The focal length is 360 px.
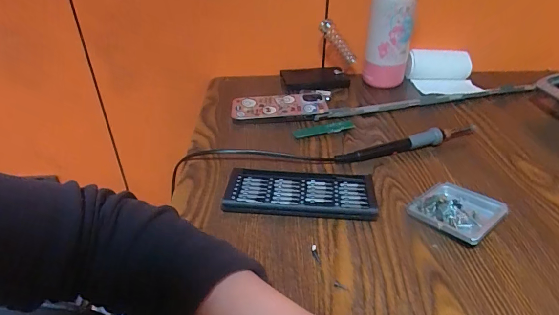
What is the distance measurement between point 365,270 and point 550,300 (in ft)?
0.474

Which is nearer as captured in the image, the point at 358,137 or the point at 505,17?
the point at 358,137

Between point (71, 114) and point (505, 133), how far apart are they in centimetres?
88.6

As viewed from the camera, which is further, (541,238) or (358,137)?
(358,137)

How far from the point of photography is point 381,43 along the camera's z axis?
524mm

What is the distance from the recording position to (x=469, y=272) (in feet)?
0.979

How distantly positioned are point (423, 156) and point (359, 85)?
0.189 meters

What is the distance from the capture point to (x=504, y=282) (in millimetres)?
290

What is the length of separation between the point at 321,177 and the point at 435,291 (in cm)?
15.7

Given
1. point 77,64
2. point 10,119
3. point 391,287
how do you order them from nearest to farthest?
point 391,287, point 77,64, point 10,119

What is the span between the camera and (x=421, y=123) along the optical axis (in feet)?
1.752

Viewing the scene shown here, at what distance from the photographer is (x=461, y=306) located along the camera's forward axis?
0.885 feet

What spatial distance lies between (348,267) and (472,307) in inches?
3.79

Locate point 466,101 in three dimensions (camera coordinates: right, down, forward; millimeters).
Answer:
(282, -84, 537)

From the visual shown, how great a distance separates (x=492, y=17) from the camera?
597mm

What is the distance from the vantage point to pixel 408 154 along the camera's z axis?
1.439 feet

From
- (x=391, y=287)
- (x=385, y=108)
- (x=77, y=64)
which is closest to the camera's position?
(x=391, y=287)

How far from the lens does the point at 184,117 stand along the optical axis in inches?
31.35

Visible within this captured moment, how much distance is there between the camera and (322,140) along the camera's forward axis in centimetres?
47.6

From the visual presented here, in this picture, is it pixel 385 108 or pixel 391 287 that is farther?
pixel 385 108

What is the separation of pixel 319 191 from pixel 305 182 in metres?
0.021

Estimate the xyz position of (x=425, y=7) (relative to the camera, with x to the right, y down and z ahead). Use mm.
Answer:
(204, -210, 500)

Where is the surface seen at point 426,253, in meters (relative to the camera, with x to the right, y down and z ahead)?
(0.130, 0.085, 0.315)
